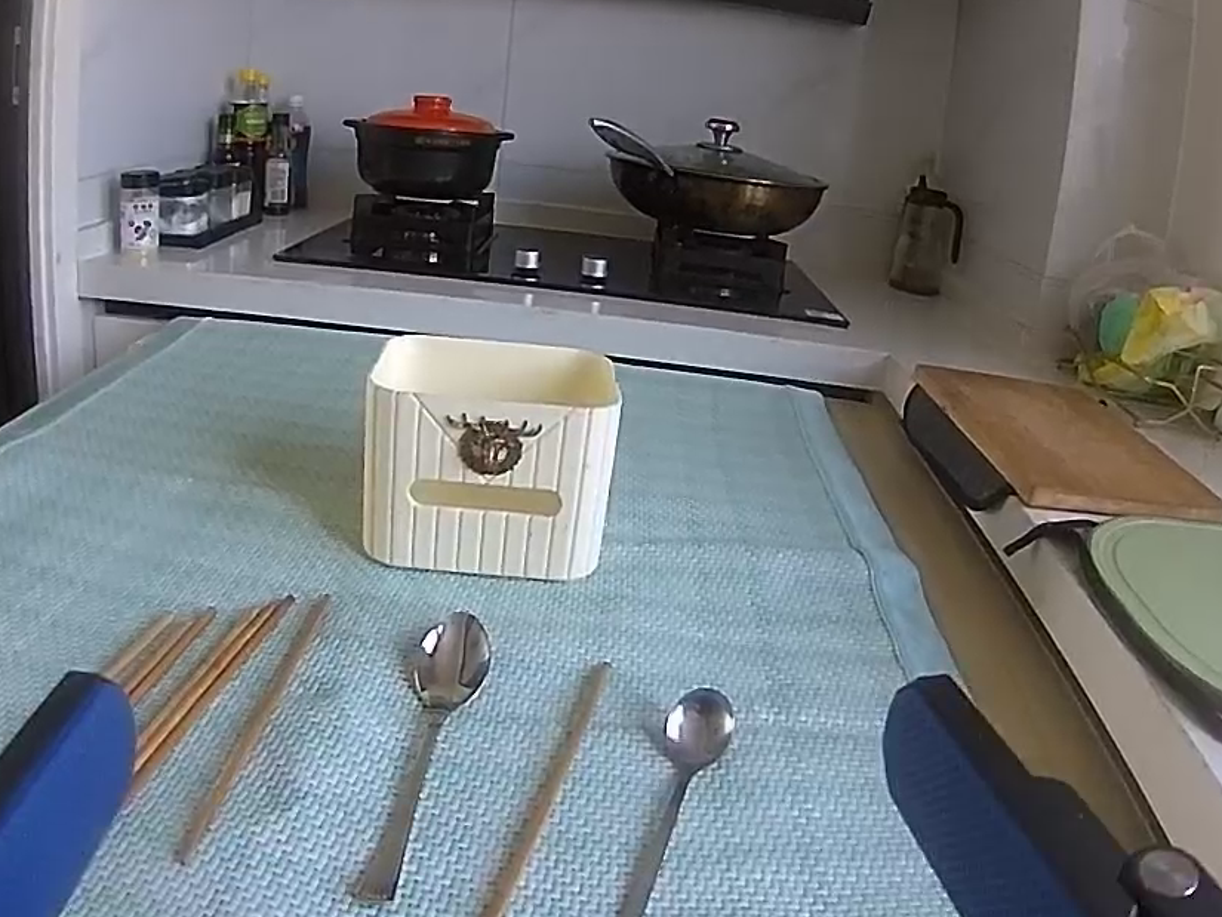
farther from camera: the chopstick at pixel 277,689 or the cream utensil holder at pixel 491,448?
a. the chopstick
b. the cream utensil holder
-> b
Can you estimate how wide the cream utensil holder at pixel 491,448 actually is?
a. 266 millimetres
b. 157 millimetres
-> b
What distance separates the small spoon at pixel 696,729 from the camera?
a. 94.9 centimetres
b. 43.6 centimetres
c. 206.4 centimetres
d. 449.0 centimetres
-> b
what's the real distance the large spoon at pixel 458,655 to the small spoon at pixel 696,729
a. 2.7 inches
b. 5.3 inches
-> b
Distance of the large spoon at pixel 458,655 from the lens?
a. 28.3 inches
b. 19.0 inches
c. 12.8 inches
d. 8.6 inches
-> b
